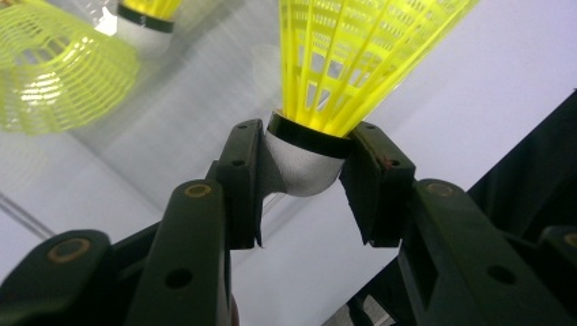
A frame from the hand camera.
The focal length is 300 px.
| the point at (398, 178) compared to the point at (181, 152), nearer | point at (398, 178) |
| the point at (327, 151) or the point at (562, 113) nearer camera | point at (327, 151) |
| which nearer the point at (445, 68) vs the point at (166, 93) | point at (166, 93) |
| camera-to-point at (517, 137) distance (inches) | 8.9 |
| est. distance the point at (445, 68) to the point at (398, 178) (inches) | 6.6 |
